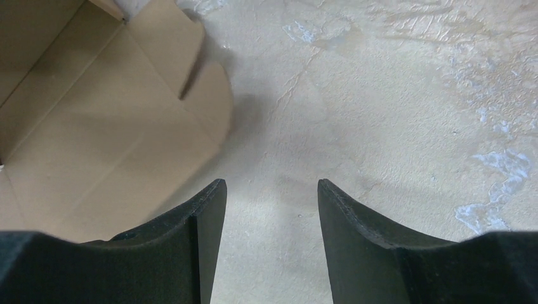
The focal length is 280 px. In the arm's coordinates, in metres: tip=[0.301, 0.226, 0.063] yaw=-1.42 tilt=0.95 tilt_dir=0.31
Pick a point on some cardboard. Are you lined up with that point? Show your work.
Cardboard: pixel (107, 142)
Spot straight below the gripper: (288, 179)
Offset right in the picture ≈ -0.150 m
Offset up in the picture ≈ 0.030 m
Picture right, in the arm's axes = (cos(yaw), sin(yaw)) = (cos(-1.42), sin(-1.42)) = (0.150, -0.989)
Picture up, in the arm's axes = (-sin(yaw), cos(yaw)) = (0.989, 0.150)
Move = offset right × picture right + offset up × picture up = -0.150 × (0.150, -0.989) + 0.030 × (0.989, 0.150) = (0.007, 0.153) m
Goal = tip + move = (0.301, 0.226) + (0.007, 0.153) = (0.308, 0.379) m
Length of the move = √(0.007² + 0.153²) = 0.153 m
Lined up (within 0.02 m)? 0.153 ≥ 0.02, so no
